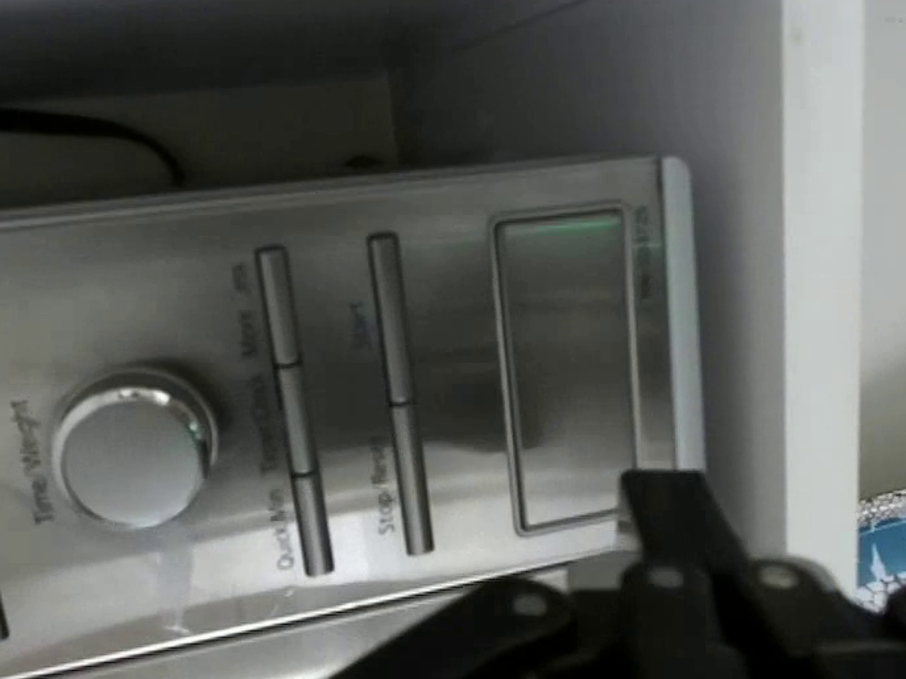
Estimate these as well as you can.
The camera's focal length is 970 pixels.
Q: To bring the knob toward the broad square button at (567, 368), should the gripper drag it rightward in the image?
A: yes
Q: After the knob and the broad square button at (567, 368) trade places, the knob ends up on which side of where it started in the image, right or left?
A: right
